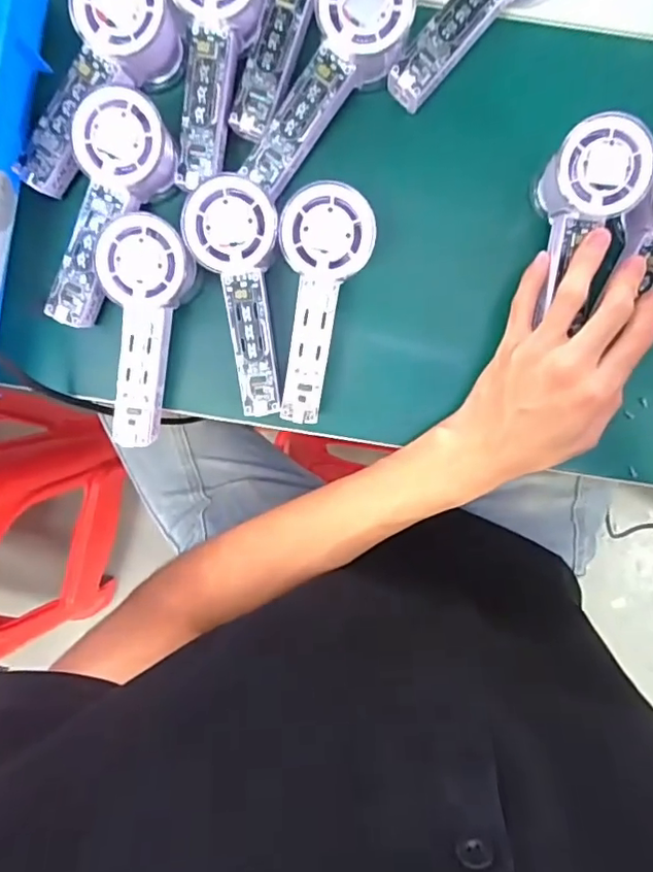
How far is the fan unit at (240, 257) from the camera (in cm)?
38.7
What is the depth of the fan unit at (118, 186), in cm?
38.1
